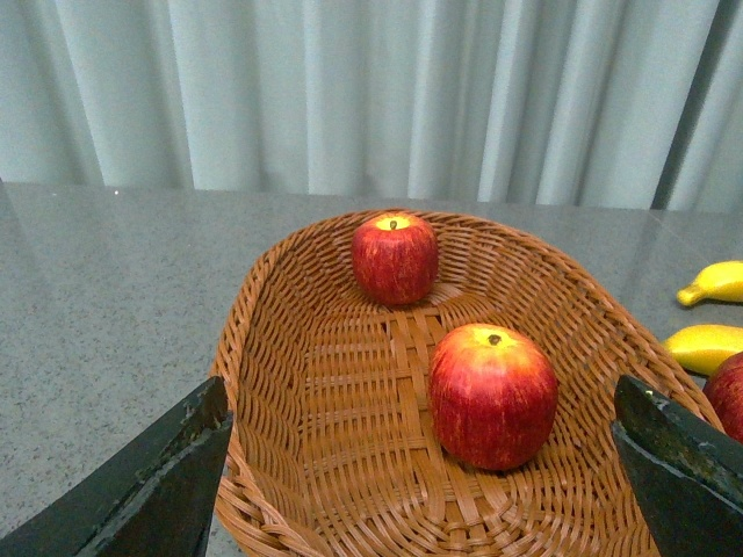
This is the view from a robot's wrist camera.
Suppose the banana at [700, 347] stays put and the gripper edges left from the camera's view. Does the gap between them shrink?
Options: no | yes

no

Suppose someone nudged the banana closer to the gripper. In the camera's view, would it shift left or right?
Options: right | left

left

